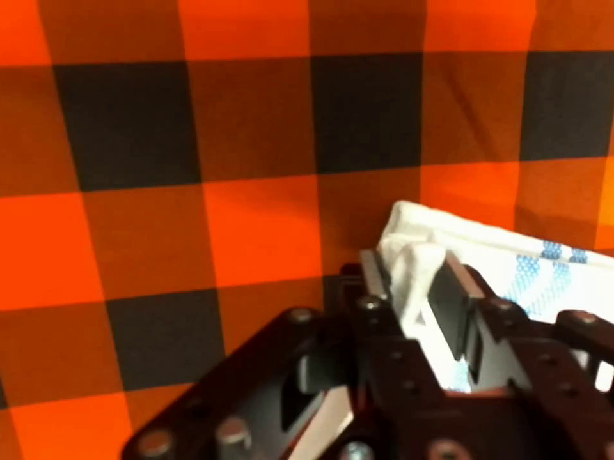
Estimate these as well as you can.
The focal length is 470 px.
How far is pixel column 374, row 231 from me, looking through this camera? Answer: about 0.179 m
Give a pixel on the towel, and its distance along the optical axis in meters. Answer: column 606, row 291, 0.190 m
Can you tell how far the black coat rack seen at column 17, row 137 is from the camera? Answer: no black coat rack in this image
Distance, pixel column 371, row 319 to pixel column 382, row 201? Answer: about 0.065 m
